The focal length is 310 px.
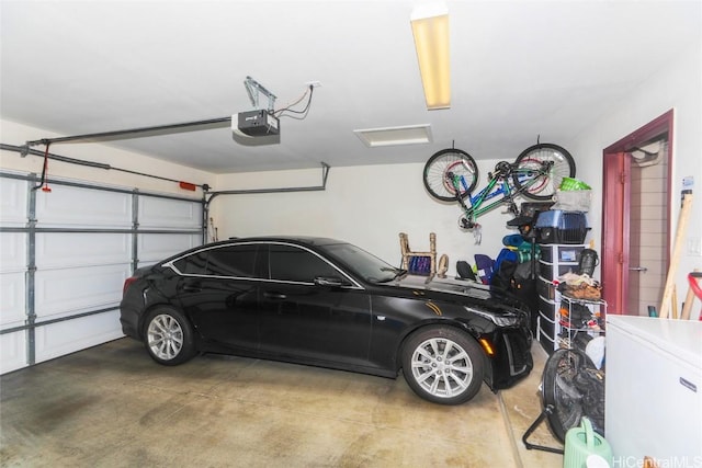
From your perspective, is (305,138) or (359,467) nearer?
(359,467)

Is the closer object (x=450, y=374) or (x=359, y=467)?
(x=359, y=467)

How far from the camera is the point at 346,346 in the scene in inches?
109

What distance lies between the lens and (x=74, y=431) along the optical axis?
2.25 m

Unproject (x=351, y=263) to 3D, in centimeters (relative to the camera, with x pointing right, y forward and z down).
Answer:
(1, 309, 30)

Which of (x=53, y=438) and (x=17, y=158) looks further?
(x=17, y=158)

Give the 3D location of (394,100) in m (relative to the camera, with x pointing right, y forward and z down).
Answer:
(0.40, 2.84, -1.23)

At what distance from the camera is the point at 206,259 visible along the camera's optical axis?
3354mm

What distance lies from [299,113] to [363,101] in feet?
2.34

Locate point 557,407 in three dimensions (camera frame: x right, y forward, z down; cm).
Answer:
(132, 197, 111)

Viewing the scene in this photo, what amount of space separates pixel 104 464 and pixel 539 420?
2745mm

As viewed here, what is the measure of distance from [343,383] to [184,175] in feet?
15.4

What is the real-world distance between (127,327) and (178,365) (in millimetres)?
766

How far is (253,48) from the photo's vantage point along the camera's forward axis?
6.66ft

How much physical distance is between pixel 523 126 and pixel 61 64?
4.26 m

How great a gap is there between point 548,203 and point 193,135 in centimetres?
451

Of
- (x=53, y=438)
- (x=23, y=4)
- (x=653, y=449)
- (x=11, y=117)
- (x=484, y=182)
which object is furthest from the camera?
(x=484, y=182)

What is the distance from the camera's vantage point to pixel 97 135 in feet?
11.0

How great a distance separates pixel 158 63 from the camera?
2217mm

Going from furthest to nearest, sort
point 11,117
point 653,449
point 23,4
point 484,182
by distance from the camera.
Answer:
point 484,182 → point 11,117 → point 23,4 → point 653,449

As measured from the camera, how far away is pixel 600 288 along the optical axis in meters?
2.96

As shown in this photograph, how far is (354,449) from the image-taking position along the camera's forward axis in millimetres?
2021

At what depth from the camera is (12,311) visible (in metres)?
3.31
